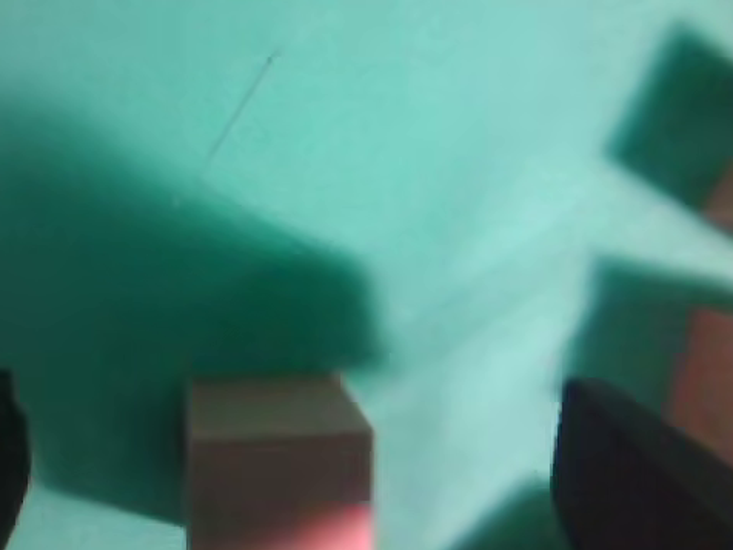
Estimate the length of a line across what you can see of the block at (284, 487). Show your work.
Physical size ≈ 2.9 cm
Edge pixels: (187, 487), (370, 487)
Apparent size = 370 − 187 = 183 px
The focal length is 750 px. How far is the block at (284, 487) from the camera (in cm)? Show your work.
Distance = focal length × physical size ÷ apparent size = 750 × 2.9 ÷ 183 = 11.9 cm
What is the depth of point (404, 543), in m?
0.16
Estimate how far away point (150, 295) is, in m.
0.15
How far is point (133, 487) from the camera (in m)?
0.15
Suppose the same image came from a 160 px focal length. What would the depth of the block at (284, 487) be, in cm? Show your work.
Distance = focal length × physical size ÷ apparent size = 160 × 2.9 ÷ 183 = 2.5 cm
